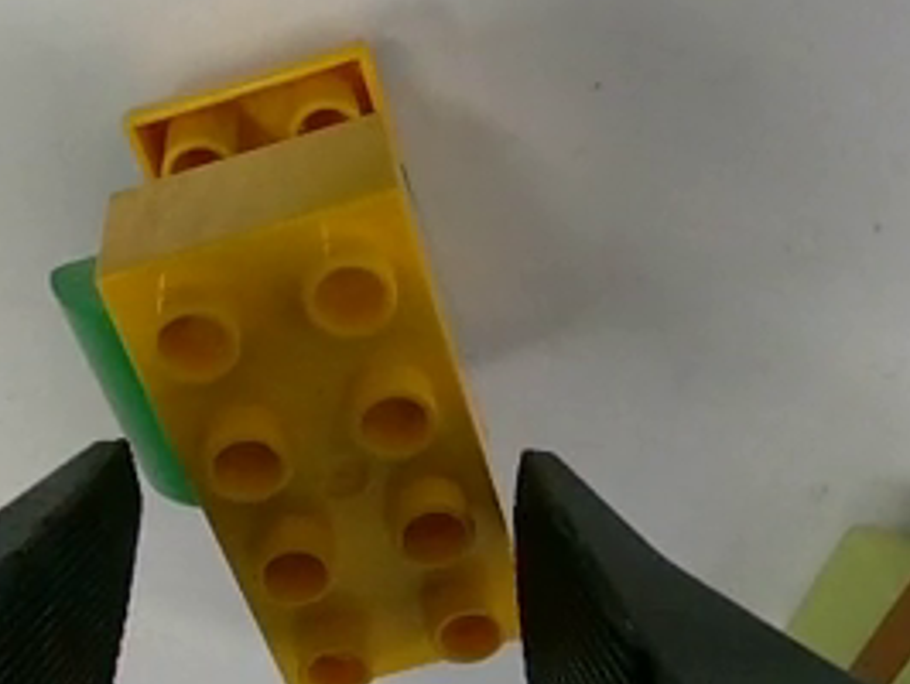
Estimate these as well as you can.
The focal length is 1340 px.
(1) After spinning the image a half circle, would the yellow brick at [265, 285] lie left or right of centre?
Solution: right
(2) To tow the yellow brick at [265, 285] toward the nearer side edge of the picture, do you pull it left?
Solution: yes
